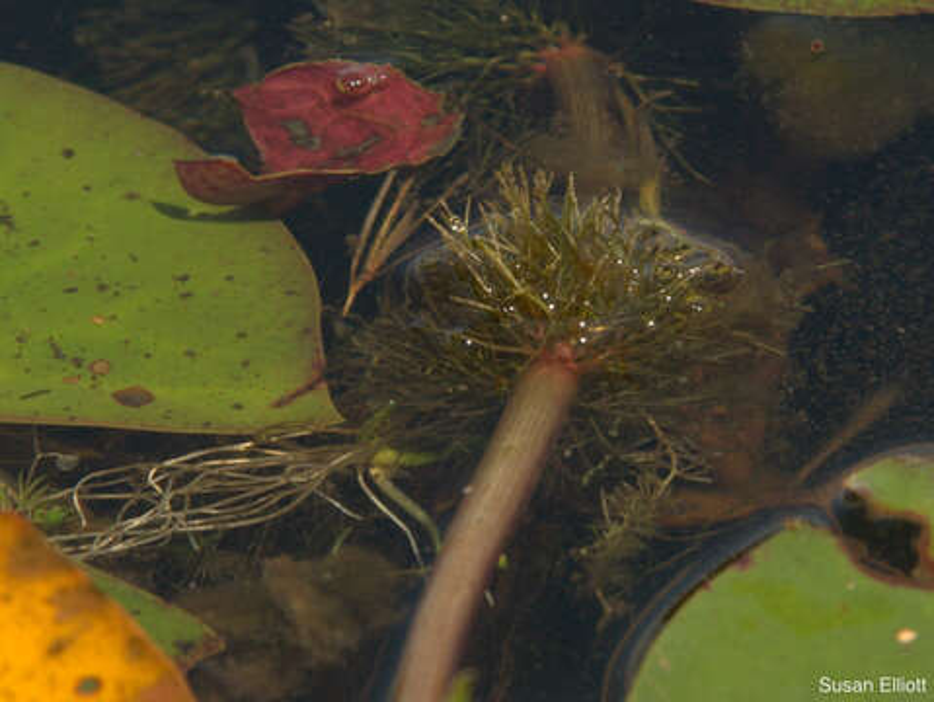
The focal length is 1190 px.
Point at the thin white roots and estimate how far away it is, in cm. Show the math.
Location: (203, 490)
Edges: (55, 537), (367, 455)
Span in the image = √((367 − 55)² + (537 − 455)²) = 323 px
Physical span ≈ 6.4 cm
Depth = focal length × physical span ÷ span in the image = 1190 × 6.4 ÷ 323 = 23.6 cm
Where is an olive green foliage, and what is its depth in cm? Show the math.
Location: (539, 311)
Edges: (363, 326), (745, 353)
Span in the image = √((745 − 363)² + (353 − 326)²) = 383 px
Physical span ≈ 7.5 cm
Depth = focal length × physical span ÷ span in the image = 1190 × 7.5 ÷ 383 = 23.3 cm
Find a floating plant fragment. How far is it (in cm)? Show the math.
Location: (324, 133)
Edges: (178, 174), (443, 98)
Span in the image = √((443 − 178)² + (174 − 98)²) = 276 px
Physical span ≈ 5.9 cm
Depth = focal length × physical span ÷ span in the image = 1190 × 5.9 ÷ 276 = 25.4 cm
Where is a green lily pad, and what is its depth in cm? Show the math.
Location: (162, 621)
Edges: (82, 566), (213, 654)
Span in the image = √((213 − 82)² + (654 − 566)²) = 158 px
Physical span ≈ 2.6 cm
Depth = focal length × physical span ÷ span in the image = 1190 × 2.6 ÷ 158 = 19.6 cm
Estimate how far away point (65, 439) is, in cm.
24.4
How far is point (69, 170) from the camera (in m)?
0.247
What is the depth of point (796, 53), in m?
0.272
